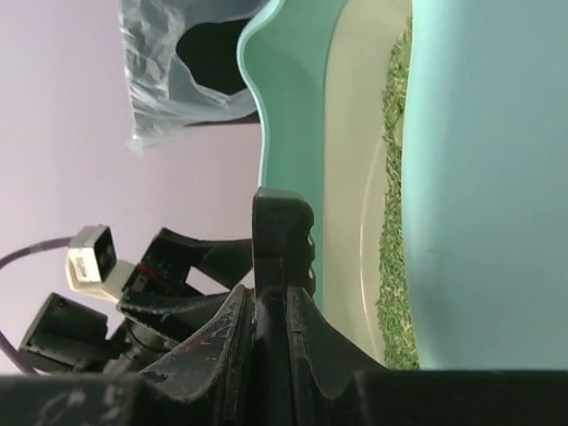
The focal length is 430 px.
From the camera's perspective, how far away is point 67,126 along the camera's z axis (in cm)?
78.1

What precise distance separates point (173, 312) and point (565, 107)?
30.4cm

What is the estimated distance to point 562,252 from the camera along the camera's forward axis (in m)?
0.119

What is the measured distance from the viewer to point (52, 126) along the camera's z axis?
2.543 feet

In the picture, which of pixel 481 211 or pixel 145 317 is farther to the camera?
pixel 145 317

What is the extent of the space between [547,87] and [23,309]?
867mm

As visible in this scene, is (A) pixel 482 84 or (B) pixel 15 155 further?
(B) pixel 15 155

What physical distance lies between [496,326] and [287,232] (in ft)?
0.299

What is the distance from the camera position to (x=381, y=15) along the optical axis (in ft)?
1.230

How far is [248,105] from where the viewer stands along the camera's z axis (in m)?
0.400

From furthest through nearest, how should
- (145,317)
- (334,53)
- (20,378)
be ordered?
1. (334,53)
2. (145,317)
3. (20,378)

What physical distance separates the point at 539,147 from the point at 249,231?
0.753 m

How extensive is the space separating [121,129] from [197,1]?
0.512 metres

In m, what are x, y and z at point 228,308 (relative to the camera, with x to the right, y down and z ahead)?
(-0.015, 0.026, 0.117)

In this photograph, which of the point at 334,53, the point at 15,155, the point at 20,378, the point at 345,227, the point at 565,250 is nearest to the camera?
the point at 20,378

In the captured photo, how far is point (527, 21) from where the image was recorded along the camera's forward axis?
0.122 m

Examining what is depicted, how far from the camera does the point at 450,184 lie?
12.3 cm

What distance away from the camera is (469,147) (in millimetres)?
122

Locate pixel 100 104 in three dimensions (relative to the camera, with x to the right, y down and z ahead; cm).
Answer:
(-33.8, -20.0, 79.5)

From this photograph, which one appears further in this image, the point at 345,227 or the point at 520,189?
the point at 345,227

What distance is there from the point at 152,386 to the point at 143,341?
39.3cm

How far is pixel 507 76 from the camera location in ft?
0.398

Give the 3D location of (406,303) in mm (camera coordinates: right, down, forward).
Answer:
(114, 84, 393)
